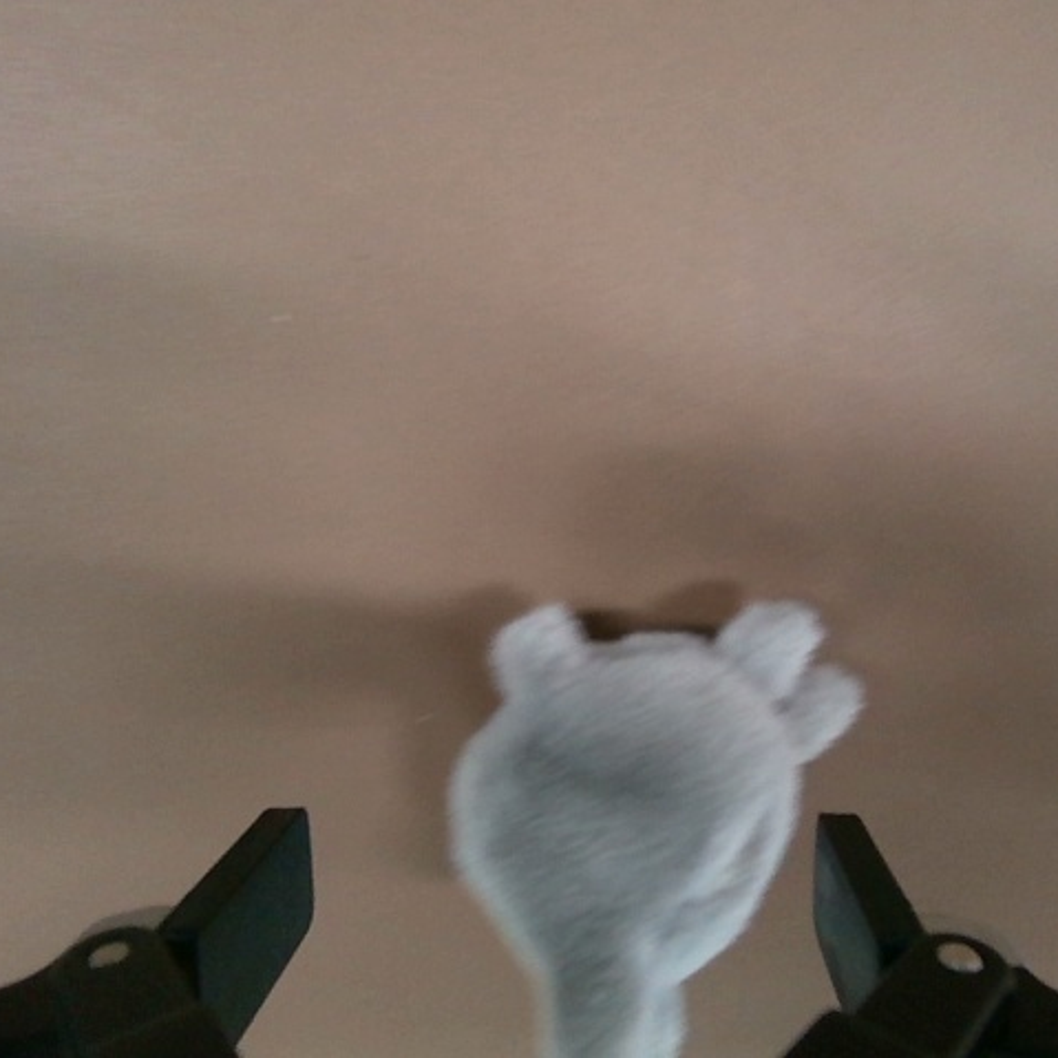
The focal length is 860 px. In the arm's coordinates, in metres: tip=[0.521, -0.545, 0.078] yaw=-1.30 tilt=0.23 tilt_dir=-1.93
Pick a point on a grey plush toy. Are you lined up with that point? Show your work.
Grey plush toy: pixel (626, 791)
Spot straight below the gripper: (542, 773)
Error right in the image ≈ 0.019 m
Error up in the image ≈ -0.004 m
Image right, in the arm's axes = (cos(yaw), sin(yaw)) = (cos(-1.30), sin(-1.30)) = (0.267, -0.964)
Image up, in the arm's axes = (-sin(yaw), cos(yaw)) = (0.964, 0.267)
Move = error right · image right + error up · image up = 0.019 · (0.267, -0.964) + (-0.004) · (0.964, 0.267) = (0.001, -0.019) m
Goal = tip + move = (0.521, -0.545) + (0.001, -0.019) = (0.522, -0.564) m
Length of the move = √(0.001² + (-0.019)²) = 0.019 m
Lined up (within 0.02 m)? 0.019 < 0.02, so yes
